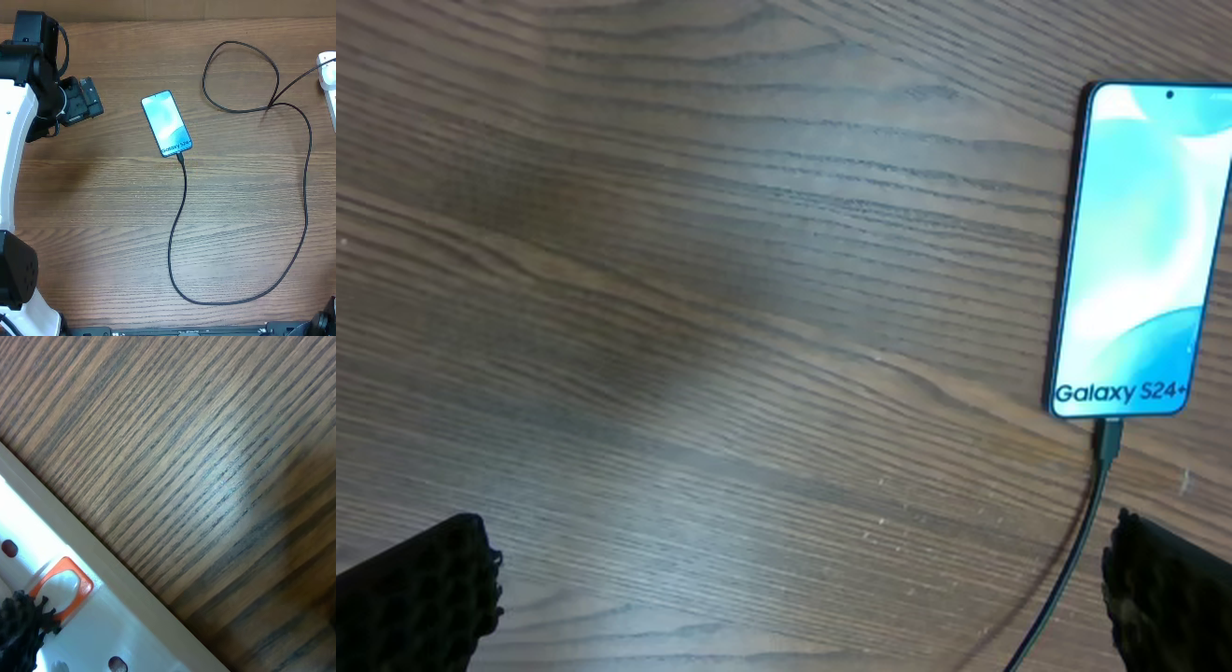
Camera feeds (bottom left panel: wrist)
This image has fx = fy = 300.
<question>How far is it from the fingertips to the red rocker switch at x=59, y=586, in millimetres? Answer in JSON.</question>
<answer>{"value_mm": 47}</answer>
